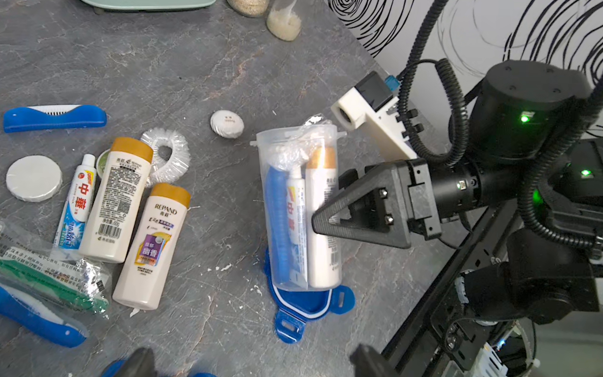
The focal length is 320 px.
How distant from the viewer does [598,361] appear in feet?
1.858

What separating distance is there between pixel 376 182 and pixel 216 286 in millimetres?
187

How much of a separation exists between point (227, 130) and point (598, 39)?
580 mm

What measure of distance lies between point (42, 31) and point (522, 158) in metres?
0.536

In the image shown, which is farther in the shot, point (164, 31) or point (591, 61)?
point (591, 61)

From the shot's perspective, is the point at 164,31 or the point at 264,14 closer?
the point at 164,31

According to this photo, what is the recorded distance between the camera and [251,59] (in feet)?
1.694

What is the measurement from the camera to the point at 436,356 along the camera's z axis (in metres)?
0.422

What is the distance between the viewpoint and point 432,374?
404 mm

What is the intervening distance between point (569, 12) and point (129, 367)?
0.727m

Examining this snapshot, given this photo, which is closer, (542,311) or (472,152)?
(472,152)

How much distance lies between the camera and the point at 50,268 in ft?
0.779

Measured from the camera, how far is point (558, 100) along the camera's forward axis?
0.252 metres

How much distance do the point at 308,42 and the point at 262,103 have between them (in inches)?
8.42

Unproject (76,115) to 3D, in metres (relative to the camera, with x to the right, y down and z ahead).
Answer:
(-0.254, -0.077, 0.316)

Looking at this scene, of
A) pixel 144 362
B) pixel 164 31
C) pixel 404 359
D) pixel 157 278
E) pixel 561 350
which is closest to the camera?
pixel 144 362

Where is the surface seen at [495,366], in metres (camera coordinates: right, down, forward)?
(0.246, 0.217, 0.462)

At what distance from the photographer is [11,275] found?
8.70 inches

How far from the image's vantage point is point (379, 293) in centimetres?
42.4

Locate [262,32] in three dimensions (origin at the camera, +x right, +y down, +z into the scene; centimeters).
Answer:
(-7.6, -27.0, 56.7)

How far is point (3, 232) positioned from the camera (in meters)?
0.221

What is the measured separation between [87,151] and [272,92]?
0.942 ft

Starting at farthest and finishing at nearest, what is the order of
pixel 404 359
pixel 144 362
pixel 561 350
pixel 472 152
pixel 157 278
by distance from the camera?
pixel 561 350 → pixel 404 359 → pixel 472 152 → pixel 157 278 → pixel 144 362
